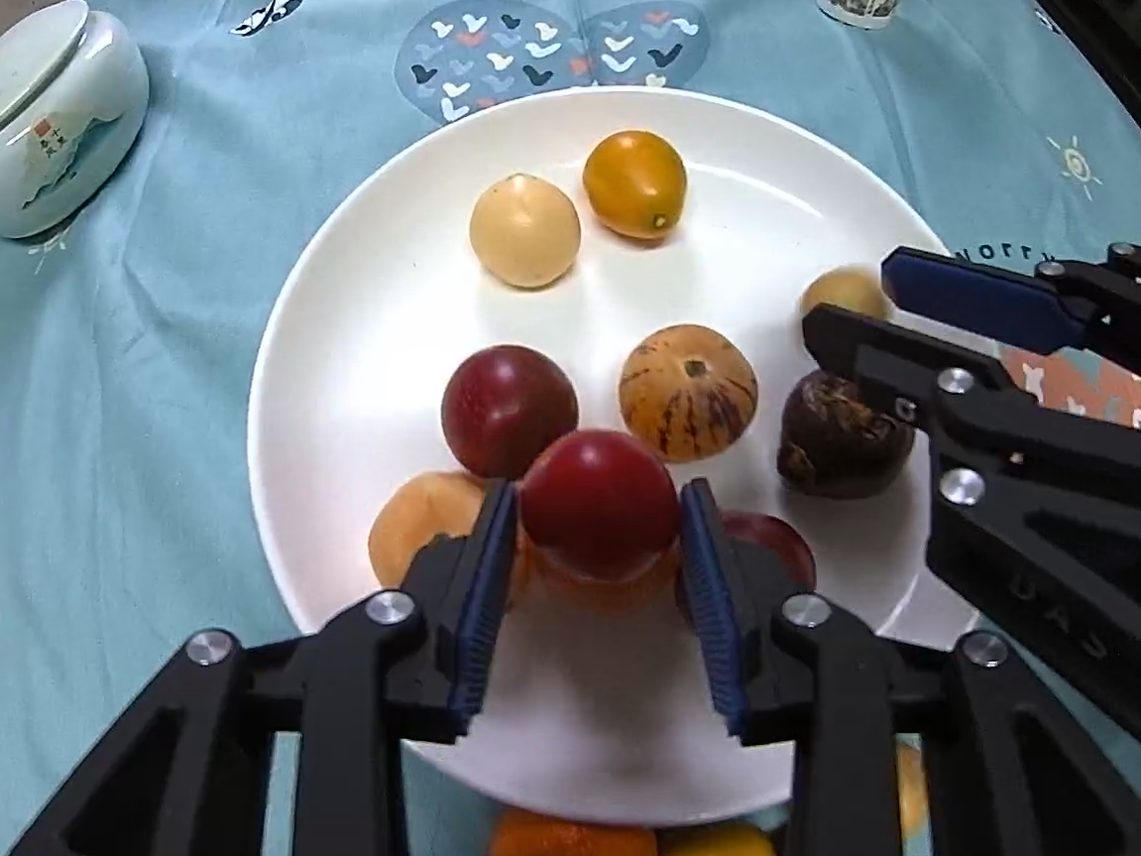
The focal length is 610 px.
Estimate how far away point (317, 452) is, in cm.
17.3
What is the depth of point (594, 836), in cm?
11.7
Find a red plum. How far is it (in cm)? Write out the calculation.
Pixel: (601, 514)
Opposite edges: (554, 557), (650, 453)
Span in pixels = sqrt((650 - 554)^2 + (557 - 453)^2) = 142 px
Physical span: about 2.7 cm
Distance = focal length * physical span / span in pixels = 610 * 2.7 / 142 = 11.6 cm
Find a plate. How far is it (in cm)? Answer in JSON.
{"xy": [318, 345], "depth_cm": 18.5}
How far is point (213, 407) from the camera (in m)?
0.19
